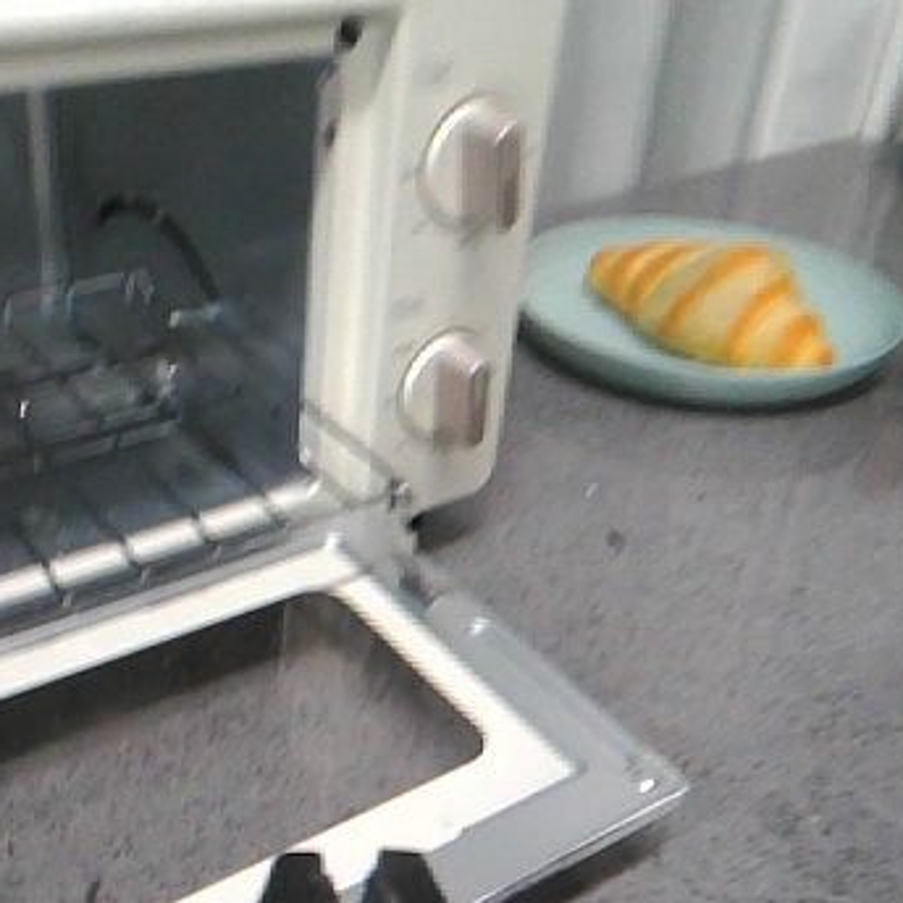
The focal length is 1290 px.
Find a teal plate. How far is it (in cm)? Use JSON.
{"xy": [586, 334], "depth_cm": 64.6}
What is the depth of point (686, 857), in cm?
37.3
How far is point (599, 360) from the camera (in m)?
0.618
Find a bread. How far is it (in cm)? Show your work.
Pixel: (725, 303)
Edge pixels: (610, 303), (804, 303)
Span in pixels = 804 - 610 = 194 px
Physical span ~ 9.6 cm
Distance = focal length * physical span / span in pixels = 1290 * 9.6 / 194 = 63.8 cm
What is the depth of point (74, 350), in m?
0.537
